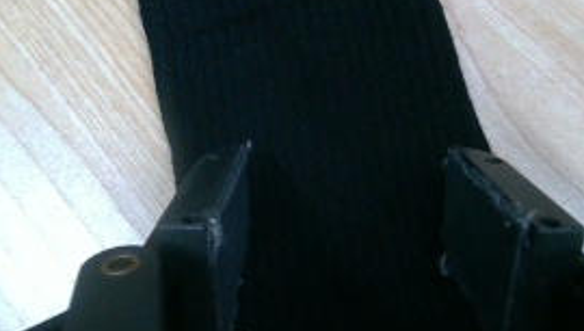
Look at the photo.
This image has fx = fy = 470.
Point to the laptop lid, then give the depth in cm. This photo doesn't show any laptop lid.
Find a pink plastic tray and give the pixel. I can't answer that: there isn't a pink plastic tray in the photo.
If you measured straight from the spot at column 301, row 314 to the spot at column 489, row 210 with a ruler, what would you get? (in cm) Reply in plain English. That's roughly 4.0 cm.
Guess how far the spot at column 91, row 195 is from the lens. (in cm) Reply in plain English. Roughly 11.4 cm.
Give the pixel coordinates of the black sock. column 308, row 46
